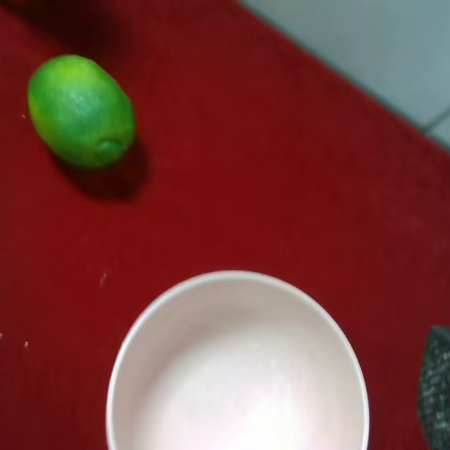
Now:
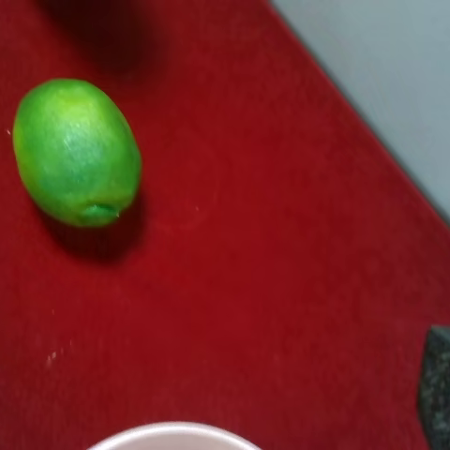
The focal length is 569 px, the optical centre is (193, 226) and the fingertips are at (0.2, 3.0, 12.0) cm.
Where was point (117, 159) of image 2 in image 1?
[114, 101]
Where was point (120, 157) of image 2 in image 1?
[116, 99]
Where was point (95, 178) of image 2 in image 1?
[101, 118]
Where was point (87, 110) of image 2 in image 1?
[81, 70]
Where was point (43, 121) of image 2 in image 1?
[51, 86]
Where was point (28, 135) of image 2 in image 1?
[41, 100]
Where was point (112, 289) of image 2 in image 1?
[135, 218]
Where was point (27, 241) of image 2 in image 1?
[58, 193]
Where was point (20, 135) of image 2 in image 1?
[35, 103]
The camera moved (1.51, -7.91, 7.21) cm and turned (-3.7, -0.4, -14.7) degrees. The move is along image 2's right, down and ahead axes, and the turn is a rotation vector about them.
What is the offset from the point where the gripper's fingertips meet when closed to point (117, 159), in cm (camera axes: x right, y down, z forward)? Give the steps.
In image 1: (114, 101)
Lens distortion: small
With the camera's turn undone = (114, 101) rotated by (3.7, 0.4, 14.7) degrees = (156, 47)
Disparity in y = 47 - 159 = -112 px
Pixels from centre = 47 - 226 = -179 px
Depth = (focal length · move down - pixels from centre · move ahead) / disparity = (569 · (-7.91) - (-179) · 7.21) / (-112) = (-4500.79 - (-1290.59)) / (-112) = -3210.2 / (-112) = 28.7 cm
Right of the camera = (x - centre x) · depth / focal length = (117 - 193) · 28.7 / 569 = -3.8 cm
Down from the camera = (y - centre y) · depth / focal length = (159 - 226) · 28.7 / 569 = -3.4 cm
Offset = (right, down, depth) - fingertips = (-3.8, -3.4, 28.7) - (0.2, 3.0, 12.0) = (-4.0, -6.4, 16.7) cm
Between the fingers? no
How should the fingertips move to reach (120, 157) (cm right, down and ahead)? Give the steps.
In image 1: (116, 99)
Lens distortion: small
With the camera's turn undone = (116, 99) rotated by (3.7, 0.4, 14.7) degrees = (159, 45)
Disparity in y = 45 - 157 = -112 px
Pixels from centre = 45 - 226 = -181 px
Depth = (focal length · move down - pixels from centre · move ahead) / disparity = (569 · (-7.91) - (-181) · 7.21) / (-112) = (-4500.79 - (-1305.01)) / (-112) = -3195.78 / (-112) = 28.5 cm
Right of the camera = (x - centre x) · depth / focal length = (120 - 193) · 28.5 / 569 = -3.7 cm
Down from the camera = (y - centre y) · depth / focal length = (157 - 226) · 28.5 / 569 = -3.5 cm
Offset = (right, down, depth) - fingertips = (-3.7, -3.5, 28.5) - (0.2, 3.0, 12.0) = (-3.9, -6.5, 16.5) cm
Between the fingers? no
